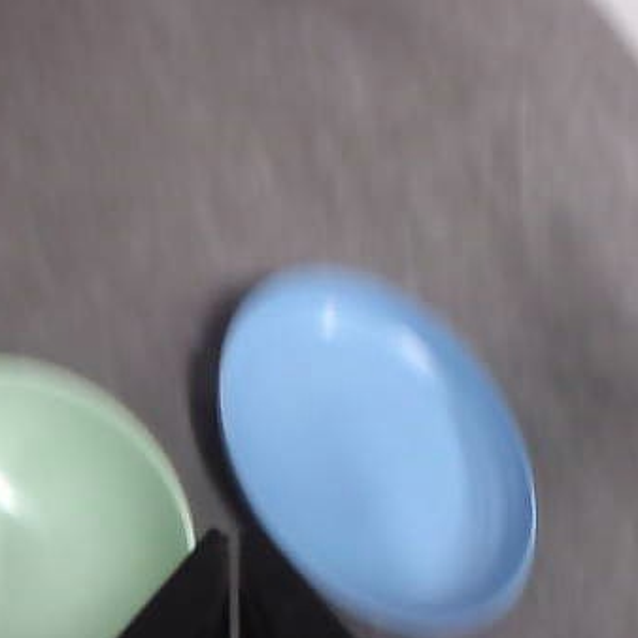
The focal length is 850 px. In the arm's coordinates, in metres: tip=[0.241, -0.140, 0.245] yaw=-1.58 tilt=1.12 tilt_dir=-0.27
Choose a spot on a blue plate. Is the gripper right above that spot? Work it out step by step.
Blue plate: pixel (378, 452)
Going straight down, the gripper lands: below the picture
Offset right in the picture ≈ 0.203 m
Offset up in the picture ≈ 0.202 m
Picture right, in the arm's axes = (cos(yaw), sin(yaw)) = (cos(-1.58), sin(-1.58)) = (-0.009, -1.000)
Picture up, in the arm's axes = (-sin(yaw), cos(yaw)) = (1.000, -0.009)
Move = offset right × picture right + offset up × picture up = 0.203 × (-0.009, -1.000) + 0.202 × (1.000, -0.009) = (0.200, -0.205) m
Target = tip + move = (0.241, -0.140) + (0.200, -0.205) = (0.441, -0.345) m
Length of the move = √(0.200² + (-0.205)²) = 0.286 m
Lined up (within 0.02 m)? 0.286 ≥ 0.02, so no
